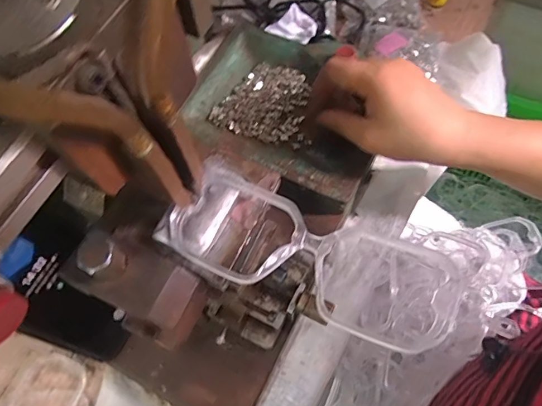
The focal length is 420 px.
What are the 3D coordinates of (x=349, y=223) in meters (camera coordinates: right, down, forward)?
(0.084, 0.022, 0.445)

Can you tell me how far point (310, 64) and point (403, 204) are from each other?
7.39 inches

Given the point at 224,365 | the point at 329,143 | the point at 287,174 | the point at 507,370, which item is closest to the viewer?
the point at 507,370

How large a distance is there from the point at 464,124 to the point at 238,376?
0.894 ft

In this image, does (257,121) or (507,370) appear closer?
(507,370)

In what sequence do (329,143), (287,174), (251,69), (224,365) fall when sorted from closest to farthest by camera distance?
1. (224,365)
2. (287,174)
3. (329,143)
4. (251,69)

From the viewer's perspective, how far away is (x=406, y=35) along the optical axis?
59.5 centimetres

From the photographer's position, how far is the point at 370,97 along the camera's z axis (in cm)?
34.4

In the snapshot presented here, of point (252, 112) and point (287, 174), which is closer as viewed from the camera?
point (287, 174)

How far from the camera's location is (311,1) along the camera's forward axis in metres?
0.623

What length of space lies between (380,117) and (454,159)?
68 millimetres

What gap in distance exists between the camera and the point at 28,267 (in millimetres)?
285

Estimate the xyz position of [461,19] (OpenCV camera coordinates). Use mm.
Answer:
(337, -325, 730)

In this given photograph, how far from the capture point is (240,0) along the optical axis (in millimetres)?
608

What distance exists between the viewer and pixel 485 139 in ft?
1.075

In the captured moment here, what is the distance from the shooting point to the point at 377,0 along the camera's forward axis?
65.3cm

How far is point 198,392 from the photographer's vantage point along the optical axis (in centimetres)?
34.0

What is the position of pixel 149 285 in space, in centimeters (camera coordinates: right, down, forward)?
(-6.3, 4.3, 21.6)

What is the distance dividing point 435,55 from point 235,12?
29.4 centimetres

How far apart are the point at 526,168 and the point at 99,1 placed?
33.3 cm

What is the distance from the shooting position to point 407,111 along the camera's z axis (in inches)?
13.05

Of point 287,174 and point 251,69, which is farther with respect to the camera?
point 251,69

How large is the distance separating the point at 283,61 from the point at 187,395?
1.185 ft
